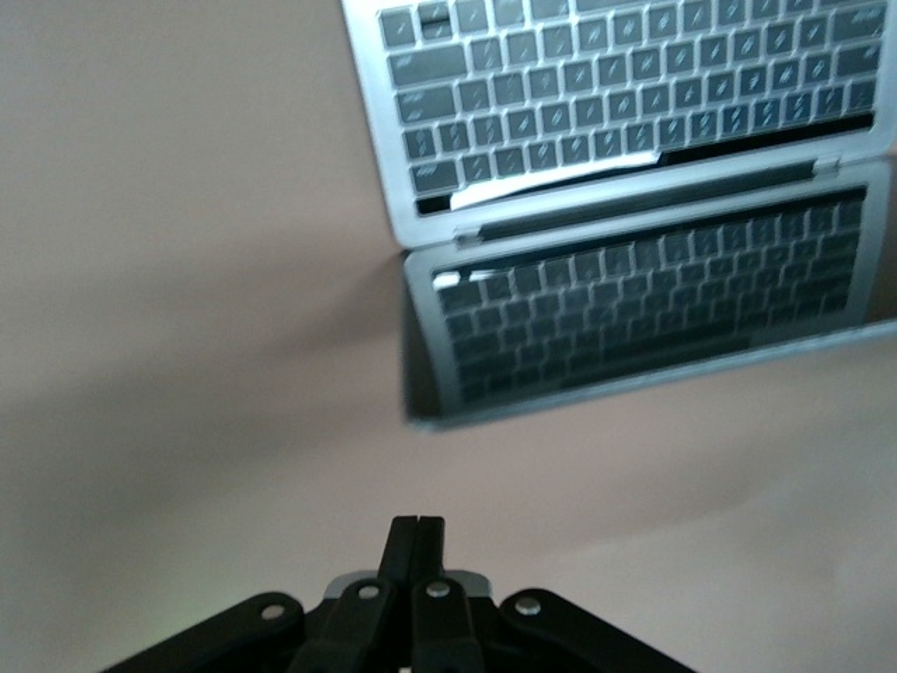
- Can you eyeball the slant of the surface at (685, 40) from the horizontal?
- 1°.
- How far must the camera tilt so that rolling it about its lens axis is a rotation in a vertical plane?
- 67°.
